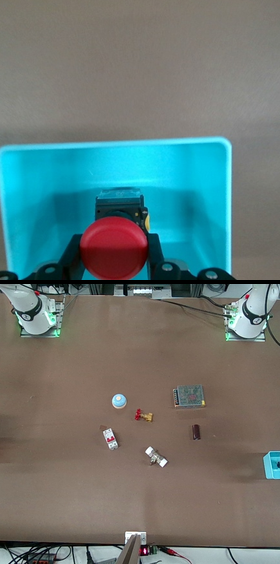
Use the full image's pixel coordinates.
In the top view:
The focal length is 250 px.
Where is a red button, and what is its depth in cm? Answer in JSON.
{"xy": [114, 248], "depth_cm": 13.4}
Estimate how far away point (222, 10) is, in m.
0.206
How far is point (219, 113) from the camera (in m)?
0.216
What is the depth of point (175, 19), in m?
0.207
